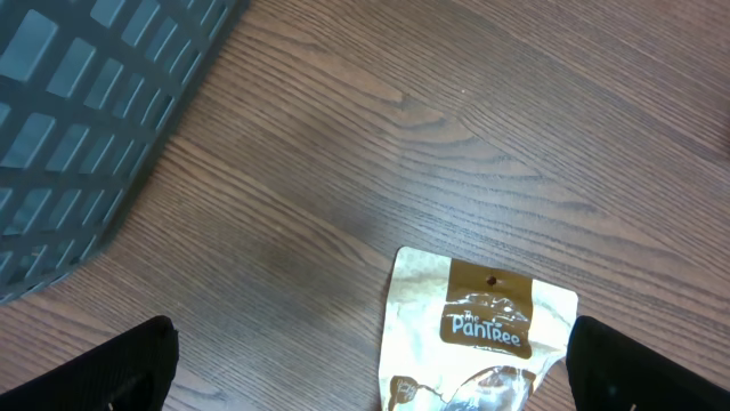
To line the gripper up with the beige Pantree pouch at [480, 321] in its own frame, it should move 88 mm to the right and 130 mm down.
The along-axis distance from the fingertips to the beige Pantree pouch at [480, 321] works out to 144 mm.
